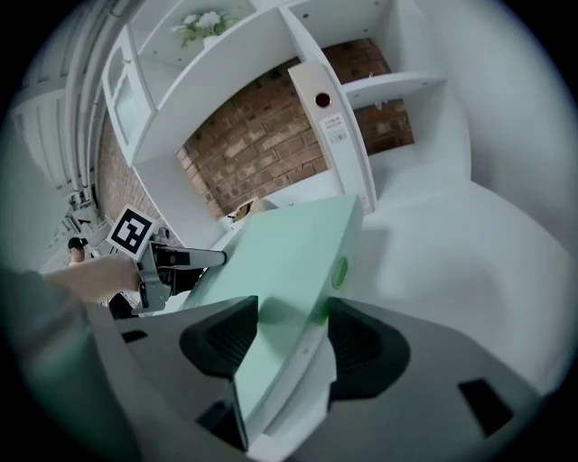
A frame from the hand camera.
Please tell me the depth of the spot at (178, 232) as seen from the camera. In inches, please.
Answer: Looks like 19.1 inches.
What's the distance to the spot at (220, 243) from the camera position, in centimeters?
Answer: The camera is 59.8 centimeters from the spot at (220, 243).
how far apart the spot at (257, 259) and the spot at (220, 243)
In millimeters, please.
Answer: They're about 519 millimeters apart.
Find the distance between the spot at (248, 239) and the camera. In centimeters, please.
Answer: It's 21.5 centimeters away.
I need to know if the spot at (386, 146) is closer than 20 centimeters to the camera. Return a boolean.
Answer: false
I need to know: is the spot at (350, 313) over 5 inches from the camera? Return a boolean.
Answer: false
